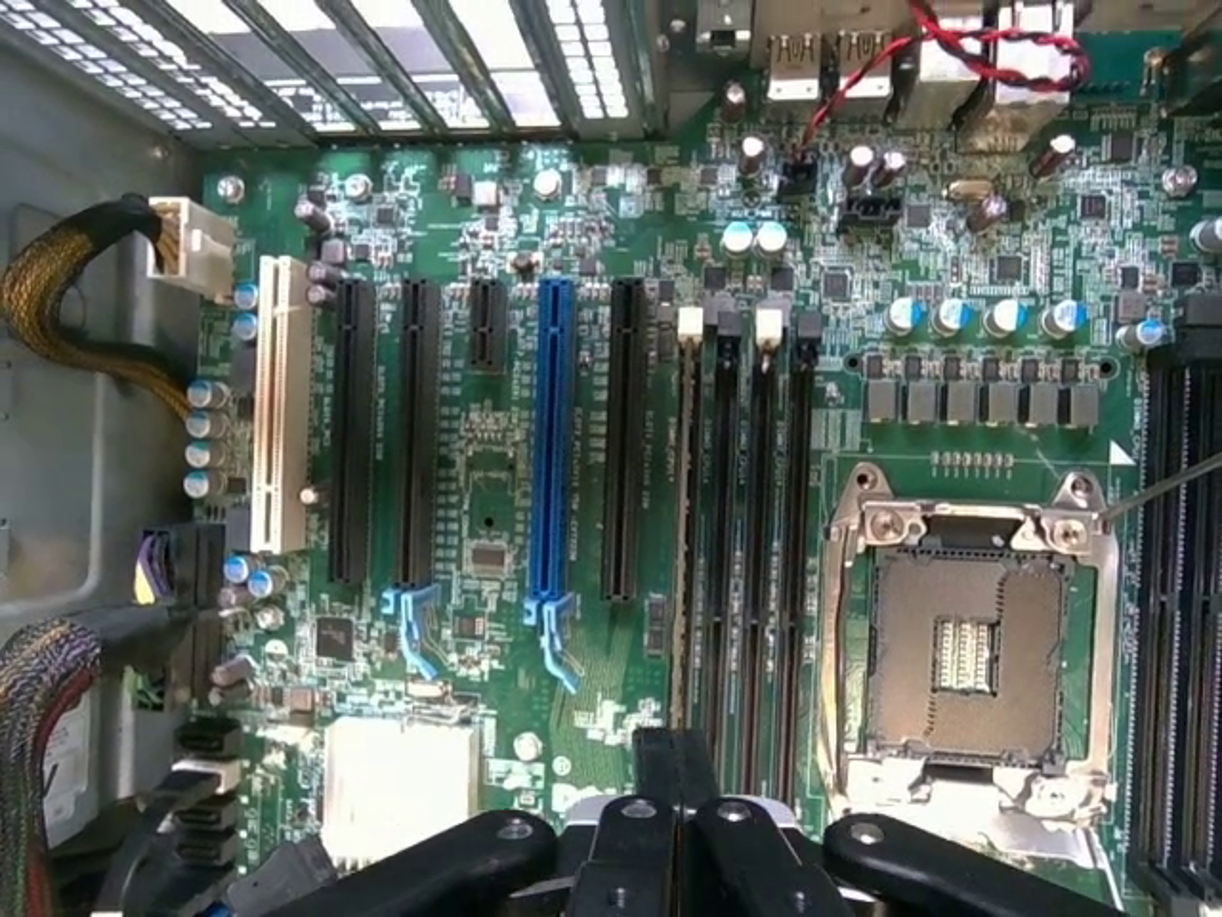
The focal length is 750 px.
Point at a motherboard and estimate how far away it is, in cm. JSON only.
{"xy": [707, 430], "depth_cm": 21.3}
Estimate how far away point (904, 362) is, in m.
0.21
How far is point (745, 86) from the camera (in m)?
0.21
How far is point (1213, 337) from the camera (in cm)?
18.1
